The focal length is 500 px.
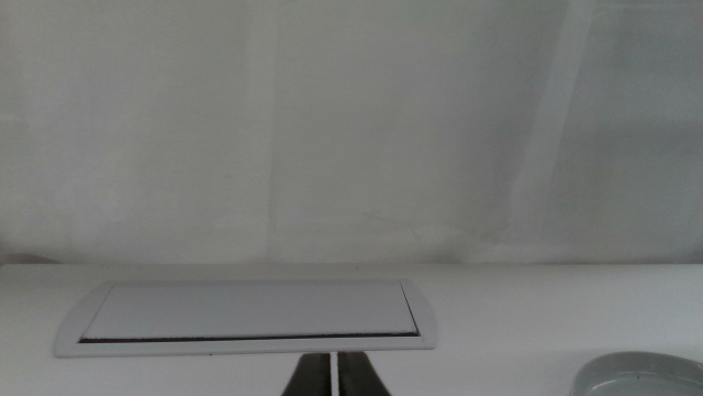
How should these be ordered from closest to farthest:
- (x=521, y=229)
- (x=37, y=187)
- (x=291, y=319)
(x=291, y=319) < (x=37, y=187) < (x=521, y=229)

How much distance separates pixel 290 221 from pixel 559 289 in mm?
313

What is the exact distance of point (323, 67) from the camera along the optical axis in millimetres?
498

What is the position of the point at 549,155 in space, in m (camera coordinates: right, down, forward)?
(0.220, -0.052, 0.569)

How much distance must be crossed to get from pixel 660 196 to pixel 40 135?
2.313ft

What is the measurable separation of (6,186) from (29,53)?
0.495ft

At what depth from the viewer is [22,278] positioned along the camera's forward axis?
529 millimetres

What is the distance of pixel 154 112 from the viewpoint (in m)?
0.503

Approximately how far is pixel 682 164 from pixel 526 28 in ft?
0.889

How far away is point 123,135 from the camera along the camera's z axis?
20.16 inches

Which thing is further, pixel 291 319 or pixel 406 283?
pixel 406 283

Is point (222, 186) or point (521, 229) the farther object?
point (521, 229)

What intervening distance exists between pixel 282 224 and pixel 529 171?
0.955 ft

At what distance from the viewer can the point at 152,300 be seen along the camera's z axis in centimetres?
49.6

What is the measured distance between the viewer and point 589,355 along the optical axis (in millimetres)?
449

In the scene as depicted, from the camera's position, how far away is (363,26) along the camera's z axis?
486mm

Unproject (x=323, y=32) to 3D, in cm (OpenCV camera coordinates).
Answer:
(-3.3, -16.3, 48.3)

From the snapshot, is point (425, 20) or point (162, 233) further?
point (162, 233)

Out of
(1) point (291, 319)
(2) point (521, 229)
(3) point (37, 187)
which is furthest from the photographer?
(2) point (521, 229)

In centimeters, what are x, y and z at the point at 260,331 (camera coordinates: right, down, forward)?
(-8.8, 11.9, 45.5)

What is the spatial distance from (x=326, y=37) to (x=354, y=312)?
0.889 ft

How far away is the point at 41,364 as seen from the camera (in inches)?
15.95

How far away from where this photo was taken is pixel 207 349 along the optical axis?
1.402 feet
